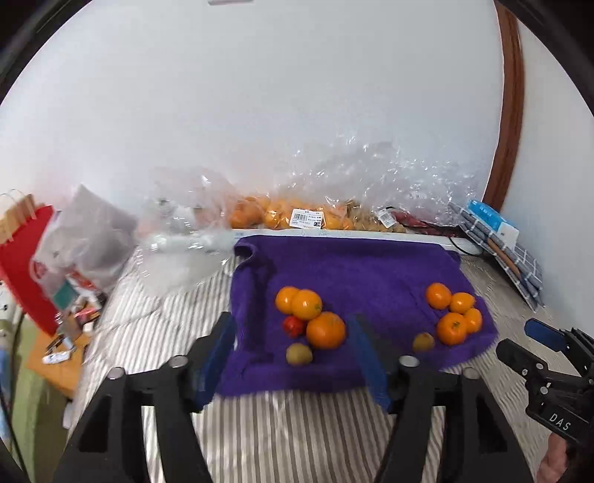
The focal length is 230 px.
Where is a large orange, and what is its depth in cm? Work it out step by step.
Position in the image: (326, 330)
Edges: (326, 311), (326, 349)
Span in pixels = 349 − 311 = 38 px
True span ≈ 3.9 cm
Depth = focal length × true span / span in pixels = 230 × 3.9 / 38 = 23.6 cm
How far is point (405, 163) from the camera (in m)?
0.422
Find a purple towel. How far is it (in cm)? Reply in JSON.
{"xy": [353, 268], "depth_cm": 33.7}
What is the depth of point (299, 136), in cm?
41.2
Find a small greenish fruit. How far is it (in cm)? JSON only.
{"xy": [299, 354], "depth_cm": 20.5}
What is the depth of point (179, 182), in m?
0.250
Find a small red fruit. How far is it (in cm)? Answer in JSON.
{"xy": [293, 325], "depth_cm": 23.2}
